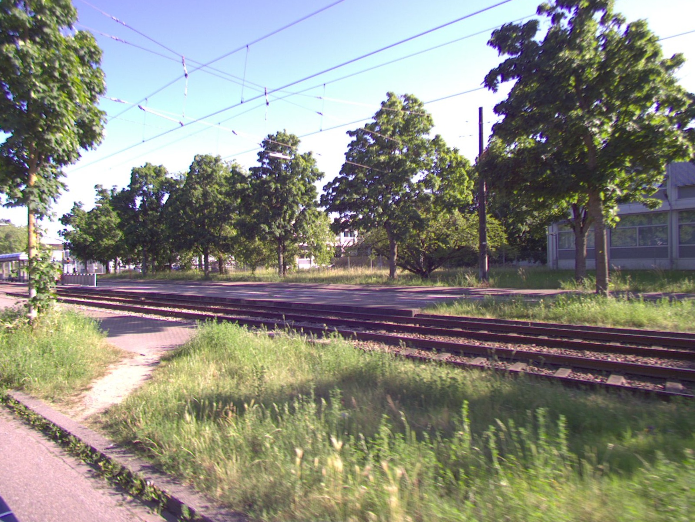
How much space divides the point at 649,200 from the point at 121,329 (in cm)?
2605

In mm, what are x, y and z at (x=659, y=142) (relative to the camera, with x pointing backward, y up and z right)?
(-11039, 2767, 7437)

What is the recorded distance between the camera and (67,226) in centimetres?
6989

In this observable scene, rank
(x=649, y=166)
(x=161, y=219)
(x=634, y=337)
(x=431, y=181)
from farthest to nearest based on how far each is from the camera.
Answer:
(x=161, y=219) → (x=431, y=181) → (x=649, y=166) → (x=634, y=337)

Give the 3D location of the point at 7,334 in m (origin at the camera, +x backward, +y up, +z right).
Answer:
(-7.14, -1.26, -5.94)

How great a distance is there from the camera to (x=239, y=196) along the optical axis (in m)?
39.5

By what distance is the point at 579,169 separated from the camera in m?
12.3

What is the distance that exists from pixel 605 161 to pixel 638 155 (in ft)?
2.31

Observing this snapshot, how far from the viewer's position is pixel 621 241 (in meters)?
35.6

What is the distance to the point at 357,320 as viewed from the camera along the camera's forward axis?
1339 centimetres

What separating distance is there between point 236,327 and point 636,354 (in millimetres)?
8907

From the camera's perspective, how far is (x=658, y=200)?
23861 mm

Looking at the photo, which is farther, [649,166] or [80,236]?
[80,236]

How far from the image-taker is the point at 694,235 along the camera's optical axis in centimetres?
3219

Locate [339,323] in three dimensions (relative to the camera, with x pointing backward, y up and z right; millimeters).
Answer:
(-12130, -1680, -256)

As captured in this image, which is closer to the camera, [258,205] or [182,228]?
[258,205]

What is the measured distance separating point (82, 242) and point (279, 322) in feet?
188

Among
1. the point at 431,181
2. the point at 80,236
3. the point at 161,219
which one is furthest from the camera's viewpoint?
the point at 80,236

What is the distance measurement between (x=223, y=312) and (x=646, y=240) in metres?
33.0

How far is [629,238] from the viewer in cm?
3517

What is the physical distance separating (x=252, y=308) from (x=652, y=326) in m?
12.2

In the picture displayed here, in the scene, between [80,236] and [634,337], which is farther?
[80,236]

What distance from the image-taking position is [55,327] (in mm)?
7457
